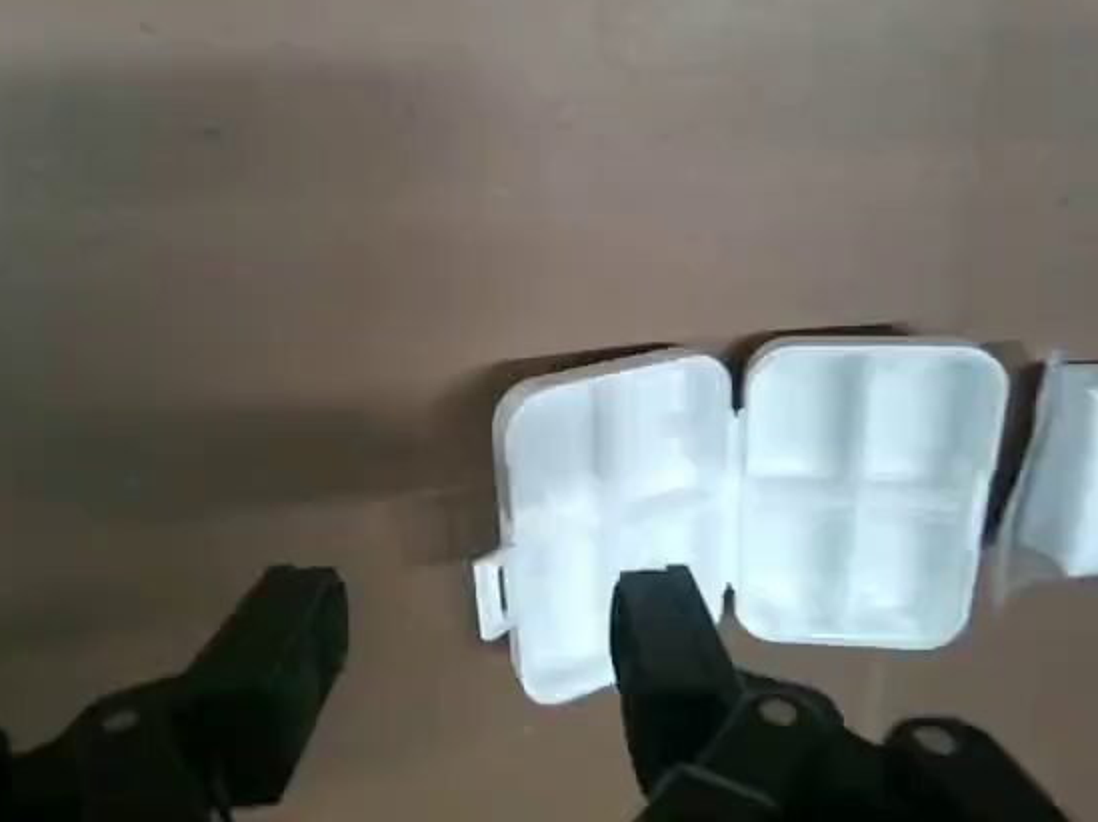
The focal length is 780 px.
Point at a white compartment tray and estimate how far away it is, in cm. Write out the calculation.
Location: (829, 501)
Opposite edges: (502, 542), (993, 470)
Span in the image = √((993 − 502)² + (542 − 470)²) = 496 px
Physical span ≈ 15.7 cm
Depth = focal length × physical span / span in the image = 780 × 15.7 / 496 = 24.7 cm
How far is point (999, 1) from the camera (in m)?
0.22
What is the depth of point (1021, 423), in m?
0.27
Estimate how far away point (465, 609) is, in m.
0.27
